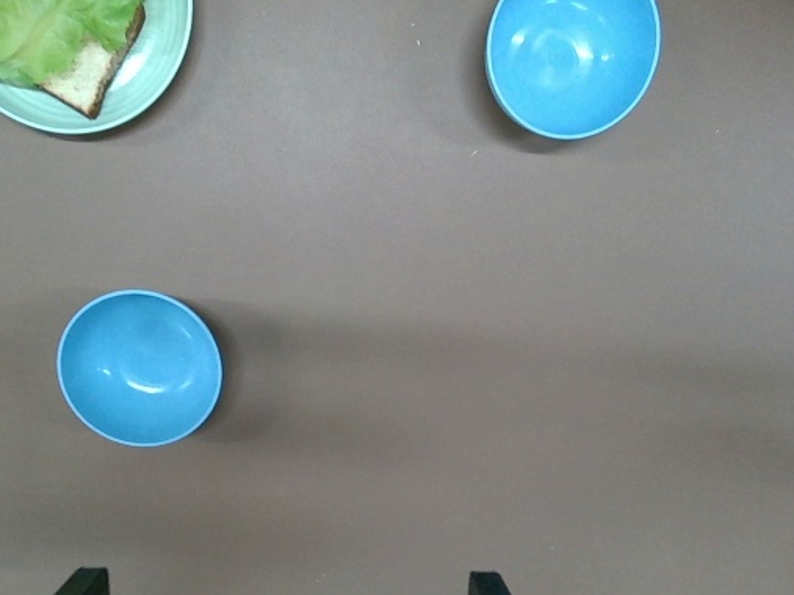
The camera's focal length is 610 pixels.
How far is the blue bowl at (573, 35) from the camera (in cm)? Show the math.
Real size ≈ 13.1 cm
Edge pixels: (486, 55), (658, 55)
Apparent size = 658 - 486 = 172 px
Distance = focal length · real size / apparent size = 610 · 13.1 / 172 = 46.5 cm
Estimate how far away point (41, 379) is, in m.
0.555
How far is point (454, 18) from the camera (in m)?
0.497
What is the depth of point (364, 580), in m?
0.618
